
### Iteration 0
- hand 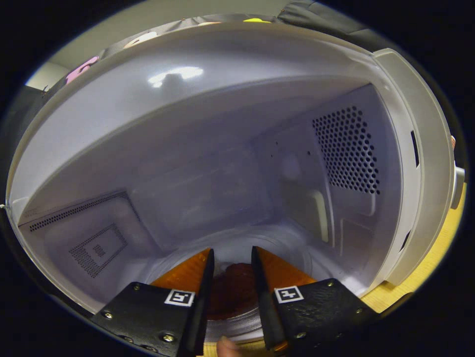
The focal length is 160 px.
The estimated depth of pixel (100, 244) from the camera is 14.2 cm.
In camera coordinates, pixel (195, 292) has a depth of 6.2 cm.
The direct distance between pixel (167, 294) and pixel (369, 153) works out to 14.6 cm.

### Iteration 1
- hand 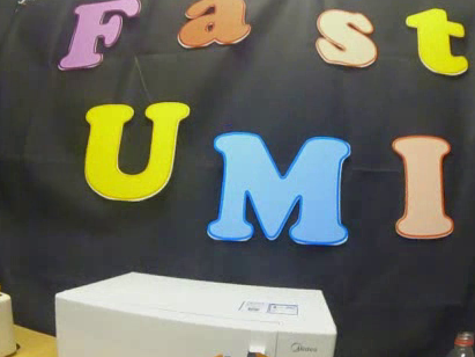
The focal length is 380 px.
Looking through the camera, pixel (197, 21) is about 109.8 cm away.
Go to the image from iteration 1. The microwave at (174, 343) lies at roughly 43.6 cm from the camera.
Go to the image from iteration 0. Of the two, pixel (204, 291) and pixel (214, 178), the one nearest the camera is pixel (204, 291).
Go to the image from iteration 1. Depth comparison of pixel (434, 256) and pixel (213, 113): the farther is pixel (213, 113).
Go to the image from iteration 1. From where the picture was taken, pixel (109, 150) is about 100.8 cm away.
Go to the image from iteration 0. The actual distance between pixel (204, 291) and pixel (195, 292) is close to 0.5 cm.
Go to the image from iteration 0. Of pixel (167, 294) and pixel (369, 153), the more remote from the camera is pixel (369, 153).
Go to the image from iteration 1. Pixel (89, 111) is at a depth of 105.3 cm.
